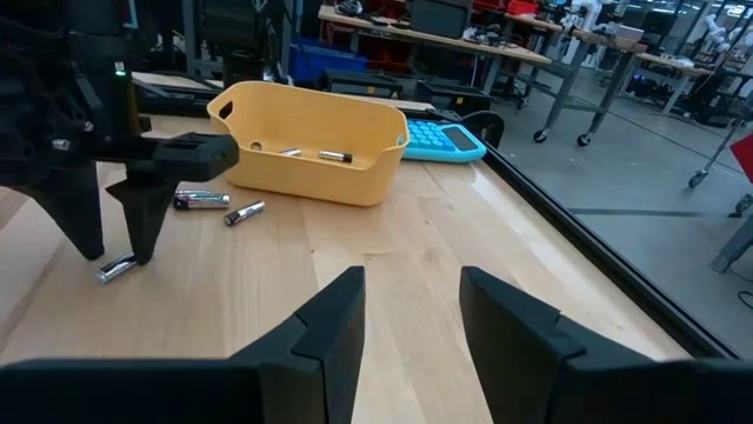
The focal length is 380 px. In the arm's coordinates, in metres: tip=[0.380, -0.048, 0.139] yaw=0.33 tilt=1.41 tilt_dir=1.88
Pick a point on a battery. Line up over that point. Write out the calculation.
Battery: pixel (115, 269)
Where the gripper would land: below the image
Error right in the image ≈ -0.186 m
Error up in the image ≈ 0.133 m
Image right, in the arm's axes = (cos(yaw), sin(yaw)) = (cos(0.33), sin(0.33)) = (0.946, 0.324)
Image up, in the arm's axes = (-sin(yaw), cos(yaw)) = (-0.324, 0.946)
Move = error right × image right + error up × image up = -0.186 × (0.946, 0.324) + 0.133 × (-0.324, 0.946) = (-0.219, 0.066) m
New position = tip + move = (0.380, -0.048) + (-0.219, 0.066) = (0.161, 0.018) m
Distance to move = √((-0.219)² + 0.066²) = 0.229 m
Already lined up (within 0.02 m)? 0.229 ≥ 0.02, so no
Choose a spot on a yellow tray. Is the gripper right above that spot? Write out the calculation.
Yellow tray: pixel (275, 117)
Where the gripper would land: below the image
Error right in the image ≈ -0.133 m
Error up in the image ≈ 0.400 m
Image right, in the arm's axes = (cos(yaw), sin(yaw)) = (cos(0.33), sin(0.33)) = (0.946, 0.324)
Image up, in the arm's axes = (-sin(yaw), cos(yaw)) = (-0.324, 0.946)
Move = error right × image right + error up × image up = -0.133 × (0.946, 0.324) + 0.400 × (-0.324, 0.946) = (-0.255, 0.335) m
New position = tip + move = (0.380, -0.048) + (-0.255, 0.335) = (0.125, 0.287) m
Distance to move = √((-0.255)² + 0.335²) = 0.421 m
Lined up (within 0.02 m)? 0.421 ≥ 0.02, so no
